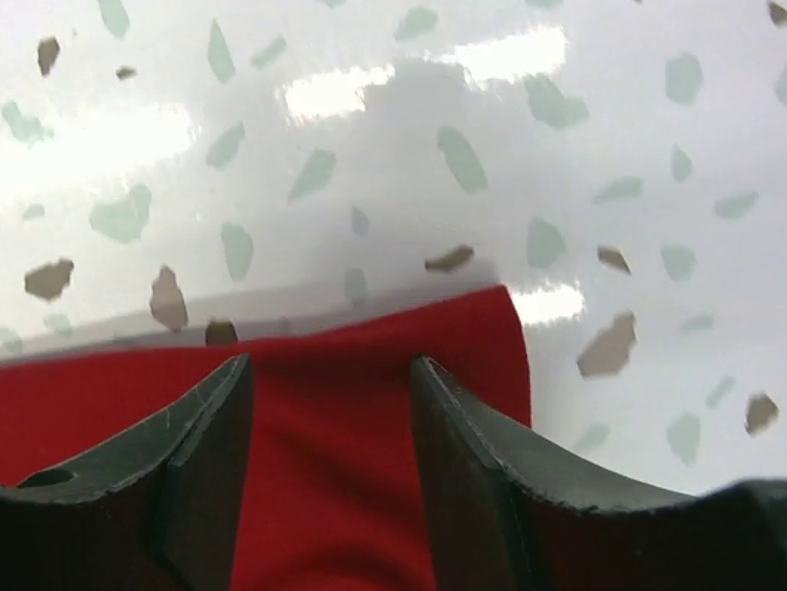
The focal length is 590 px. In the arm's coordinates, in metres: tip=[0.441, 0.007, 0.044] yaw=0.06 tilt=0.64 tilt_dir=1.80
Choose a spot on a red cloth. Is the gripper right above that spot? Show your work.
Red cloth: pixel (331, 566)
Where the gripper would land: (340, 343)
Error right in the image ≈ -0.003 m
Error up in the image ≈ -0.077 m
Image right, in the arm's axes = (cos(yaw), sin(yaw)) = (cos(0.06), sin(0.06)) = (0.998, 0.060)
Image up, in the arm's axes = (-sin(yaw), cos(yaw)) = (-0.060, 0.998)
Move = error right × image right + error up × image up = -0.003 × (0.998, 0.060) + (-0.077) × (-0.060, 0.998) = (0.002, -0.077) m
Goal = tip + move = (0.441, 0.007) + (0.002, -0.077) = (0.443, -0.070) m
Distance to move = √(0.002² + (-0.077)²) = 0.077 m
Lined up (within 0.02 m)? 0.077 ≥ 0.02, so no
